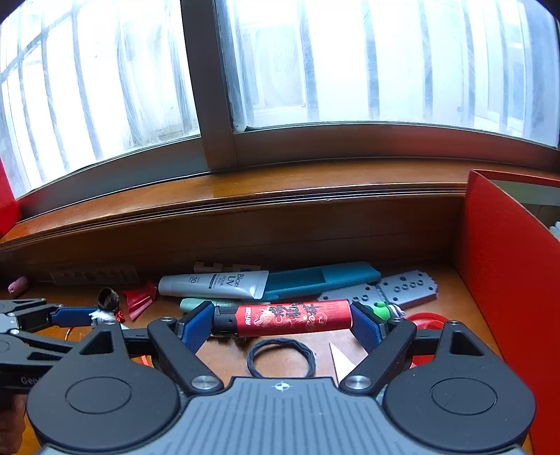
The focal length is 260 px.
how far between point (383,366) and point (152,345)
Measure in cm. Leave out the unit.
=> 7.5
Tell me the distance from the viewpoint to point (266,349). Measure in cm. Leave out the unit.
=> 21.9
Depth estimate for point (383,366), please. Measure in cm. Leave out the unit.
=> 6.2
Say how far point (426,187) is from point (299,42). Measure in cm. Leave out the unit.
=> 33.0
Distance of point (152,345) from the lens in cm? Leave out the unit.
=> 7.9
